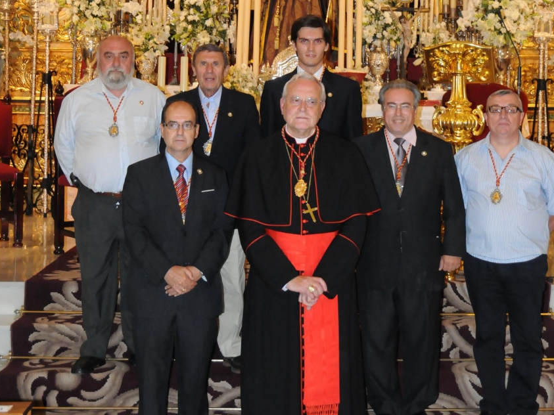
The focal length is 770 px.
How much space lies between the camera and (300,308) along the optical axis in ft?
12.5

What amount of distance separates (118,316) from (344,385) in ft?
7.07

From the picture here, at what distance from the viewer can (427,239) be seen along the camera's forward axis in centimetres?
409

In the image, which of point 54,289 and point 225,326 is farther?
point 54,289

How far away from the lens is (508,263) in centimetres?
414

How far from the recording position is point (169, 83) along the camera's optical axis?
8190mm

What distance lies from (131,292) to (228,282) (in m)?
0.88

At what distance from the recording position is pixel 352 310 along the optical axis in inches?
154

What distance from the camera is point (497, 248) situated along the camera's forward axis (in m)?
4.14

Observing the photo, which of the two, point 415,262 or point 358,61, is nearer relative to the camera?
point 415,262

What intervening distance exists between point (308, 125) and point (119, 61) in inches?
57.0

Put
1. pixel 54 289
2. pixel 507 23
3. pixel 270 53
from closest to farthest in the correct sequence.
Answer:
pixel 54 289, pixel 507 23, pixel 270 53

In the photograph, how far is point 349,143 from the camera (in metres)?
3.96

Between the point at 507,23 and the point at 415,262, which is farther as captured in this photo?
the point at 507,23

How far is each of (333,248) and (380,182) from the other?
54cm

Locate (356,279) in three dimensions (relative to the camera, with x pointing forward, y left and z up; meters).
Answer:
(4.32, -0.45, -0.41)

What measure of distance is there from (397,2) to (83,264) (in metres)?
5.03

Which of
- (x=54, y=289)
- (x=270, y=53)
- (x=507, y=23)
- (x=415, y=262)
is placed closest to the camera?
(x=415, y=262)

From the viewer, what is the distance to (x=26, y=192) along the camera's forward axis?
30.8ft

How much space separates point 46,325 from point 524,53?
783 centimetres

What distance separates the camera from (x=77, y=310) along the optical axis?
18.2ft

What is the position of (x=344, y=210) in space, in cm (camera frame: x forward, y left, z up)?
(387, -34, -1)

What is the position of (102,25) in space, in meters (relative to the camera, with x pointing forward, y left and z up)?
(7.07, 1.60, 1.67)
